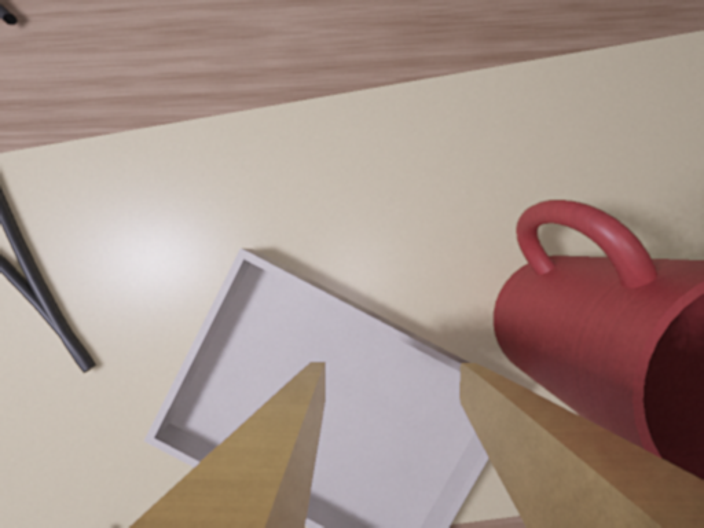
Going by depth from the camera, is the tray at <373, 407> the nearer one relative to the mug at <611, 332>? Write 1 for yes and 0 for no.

0

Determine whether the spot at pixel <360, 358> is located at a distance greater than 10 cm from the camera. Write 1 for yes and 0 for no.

1

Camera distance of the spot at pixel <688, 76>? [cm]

17.8

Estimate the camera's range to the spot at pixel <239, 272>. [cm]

17.7

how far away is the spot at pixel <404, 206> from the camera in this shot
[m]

0.186

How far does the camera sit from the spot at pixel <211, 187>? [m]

0.188

